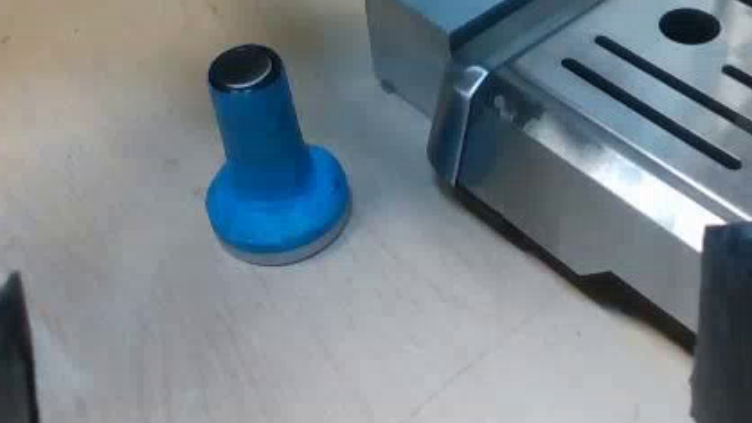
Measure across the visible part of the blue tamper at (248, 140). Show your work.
Real size ≈ 7.5 cm
Opposite edges: (210, 64), (307, 257)
Size in the image = √((307 − 210)² + (257 − 64)²) = 216 px
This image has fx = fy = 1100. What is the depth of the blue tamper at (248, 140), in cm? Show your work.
Distance = focal length × real size ÷ size in the image = 1100 × 7.5 ÷ 216 = 38.2 cm
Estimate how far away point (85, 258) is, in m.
0.389
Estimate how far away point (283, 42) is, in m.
0.466
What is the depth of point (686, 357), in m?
0.329
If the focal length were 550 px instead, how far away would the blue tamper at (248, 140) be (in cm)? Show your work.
Distance = focal length × real size ÷ size in the image = 550 × 7.5 ÷ 216 = 19.1 cm
